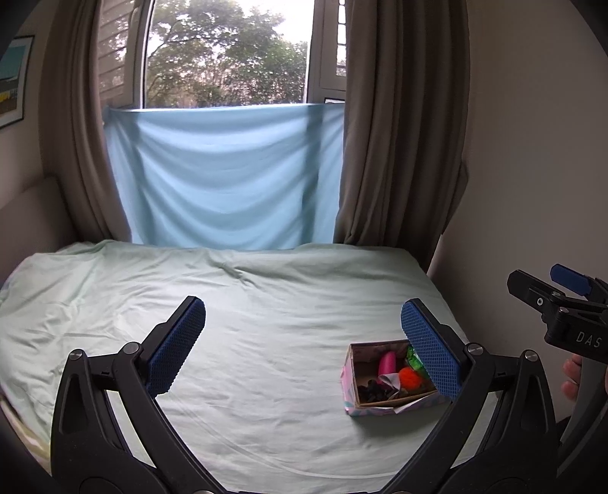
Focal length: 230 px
| distance the spot at pixel (285, 153) to the pale green sheet at pixel (247, 304) | 26.9 in |
| distance camera to the pale green sheet at pixel (247, 304) | 29.7 in |
| the light blue cloth at pixel (227, 175) depth (from camera) | 42.0 in |
| camera-to-spot at pixel (263, 371) distance | 21.5 in |
